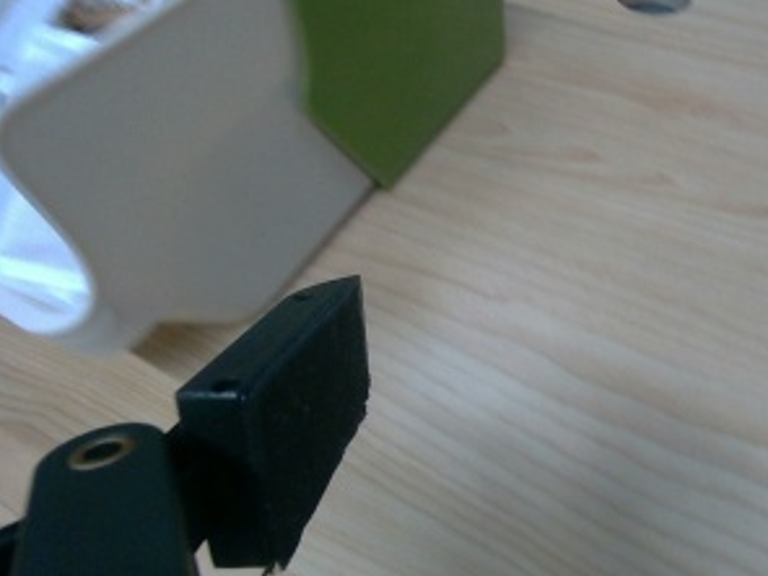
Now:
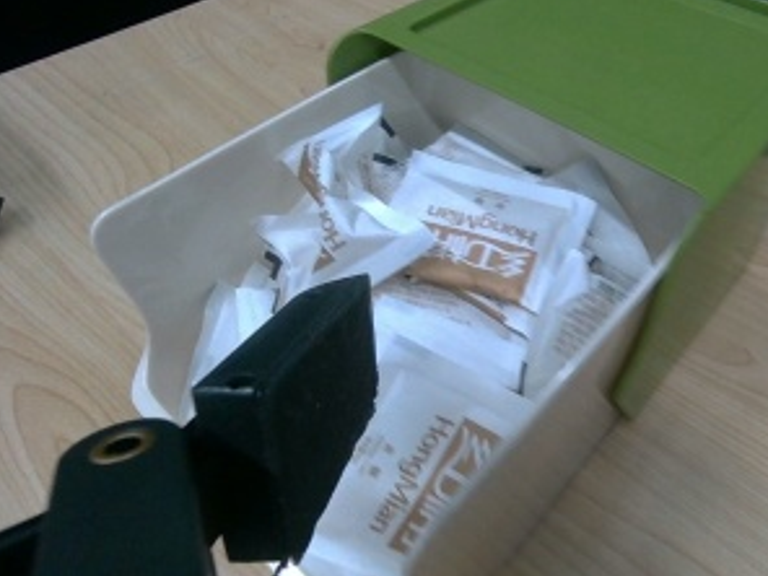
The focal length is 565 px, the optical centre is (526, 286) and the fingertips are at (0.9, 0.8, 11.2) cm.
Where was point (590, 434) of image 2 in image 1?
[336, 195]
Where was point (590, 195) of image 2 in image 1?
out of view
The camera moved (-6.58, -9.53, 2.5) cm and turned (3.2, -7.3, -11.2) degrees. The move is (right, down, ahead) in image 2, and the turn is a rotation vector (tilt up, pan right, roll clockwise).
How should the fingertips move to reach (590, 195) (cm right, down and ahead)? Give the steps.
Match in image 1: out of view, so can't triangulate
Estimated depth ~ 19.5 cm
Right of the camera = (x - centre x) * depth / focal length = (590 - 526) * 19.5 / 565 = 2.2 cm
Down from the camera = (y - centre y) * depth / focal length = (195 - 286) * 19.5 / 565 = -3.1 cm
From the fingertips = (right, down, depth) - fingertips = (2.2, -3.1, 19.5) - (0.9, 0.8, 11.2) = (1.3, -3.9, 8.3) cm
Is that point where the fingertips would close? no
